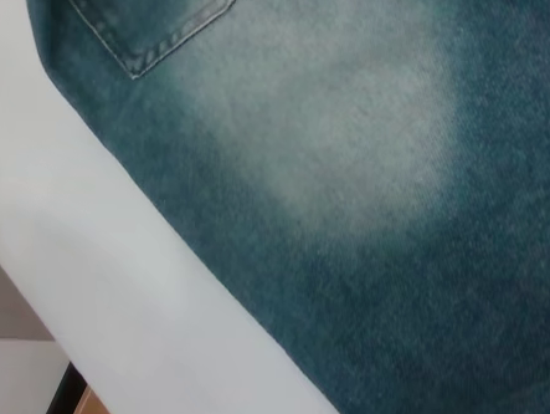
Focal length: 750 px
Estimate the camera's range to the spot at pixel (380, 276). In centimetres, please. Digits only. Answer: 23.9
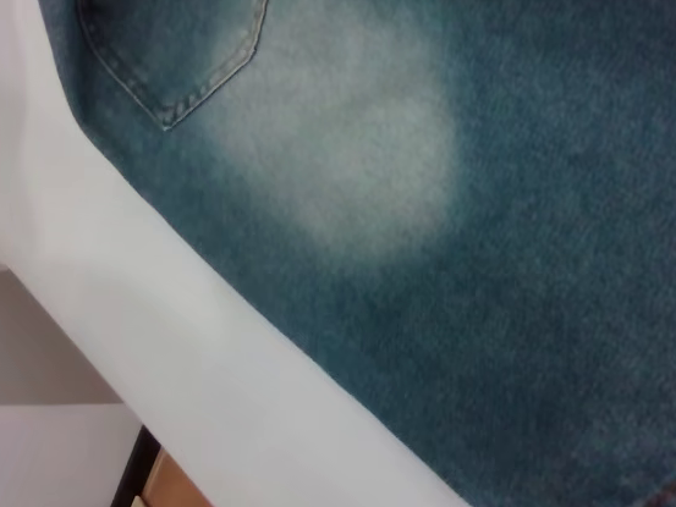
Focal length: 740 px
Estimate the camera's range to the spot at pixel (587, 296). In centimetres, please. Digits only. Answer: 21.0
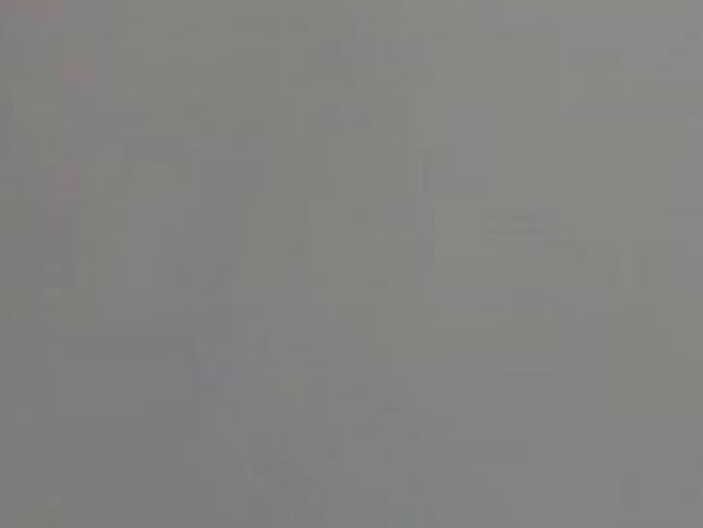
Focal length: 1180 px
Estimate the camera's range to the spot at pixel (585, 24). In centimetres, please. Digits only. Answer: 54.5
